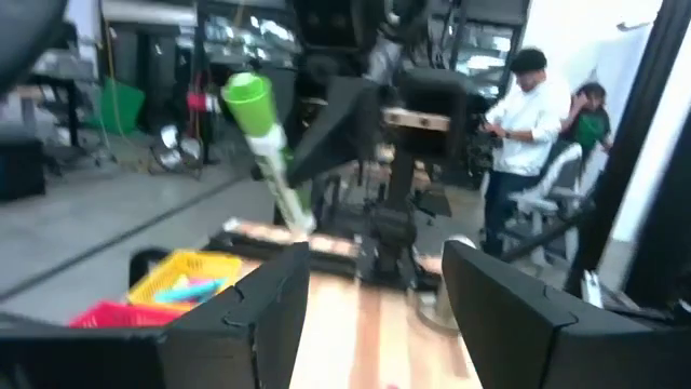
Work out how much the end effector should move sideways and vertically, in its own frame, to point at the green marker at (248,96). Aligning the claw with the green marker at (248,96) in the end effector's frame takes 5.5 centimeters left and 4.4 centimeters up.
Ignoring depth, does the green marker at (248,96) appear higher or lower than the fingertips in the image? The green marker at (248,96) is higher in the image.
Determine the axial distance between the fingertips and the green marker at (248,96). The fingertips would come level with the green marker at (248,96) after a forward move of 6.6 centimeters.
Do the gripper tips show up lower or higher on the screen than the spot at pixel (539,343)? The gripper tips are higher in the image.
